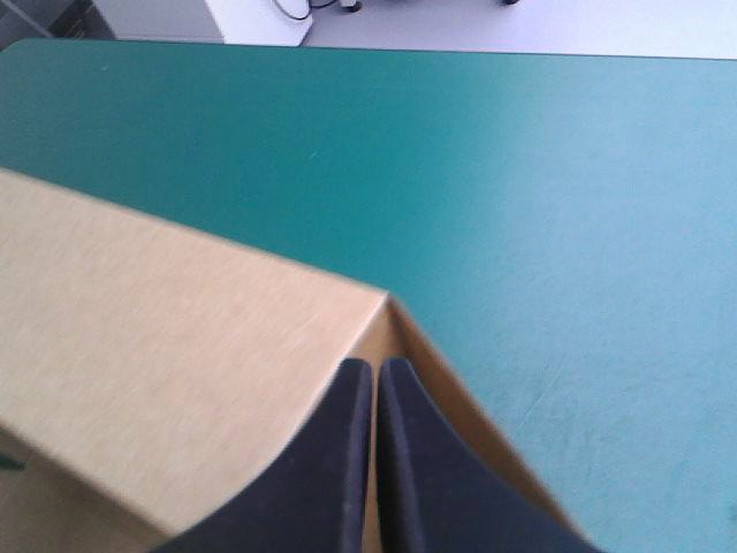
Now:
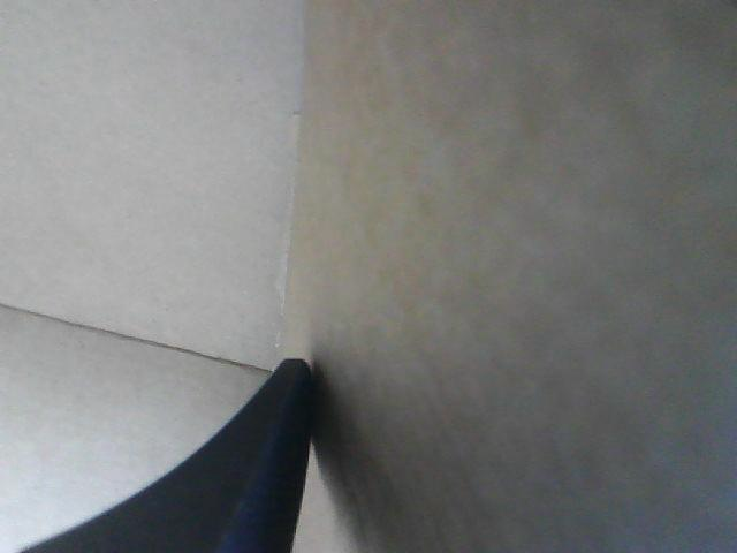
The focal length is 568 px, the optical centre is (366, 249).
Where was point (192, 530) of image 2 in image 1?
on the gripper
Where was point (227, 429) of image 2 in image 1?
on the gripper
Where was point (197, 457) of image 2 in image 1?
on the gripper
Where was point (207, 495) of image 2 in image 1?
on the gripper
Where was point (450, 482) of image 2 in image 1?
on the gripper
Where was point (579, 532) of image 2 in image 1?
on the gripper
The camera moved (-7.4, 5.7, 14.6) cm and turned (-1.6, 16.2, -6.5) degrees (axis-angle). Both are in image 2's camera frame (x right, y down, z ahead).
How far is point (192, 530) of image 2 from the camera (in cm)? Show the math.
Match in image 1: it moves with the camera, so can't triangulate
Depth by eye ≈ 6.2 cm
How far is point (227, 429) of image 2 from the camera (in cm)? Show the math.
Match in image 1: it moves with the camera, so can't triangulate
Depth by eye ≈ 8.9 cm
